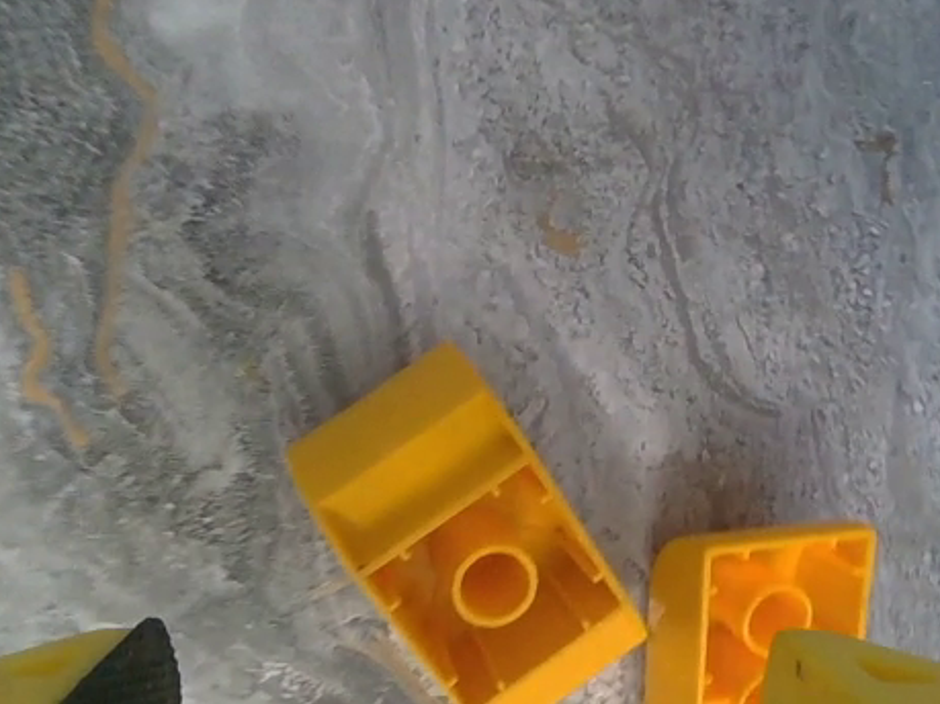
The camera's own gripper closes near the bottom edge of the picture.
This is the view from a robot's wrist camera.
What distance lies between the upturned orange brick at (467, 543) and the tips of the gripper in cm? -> ~3 centimetres
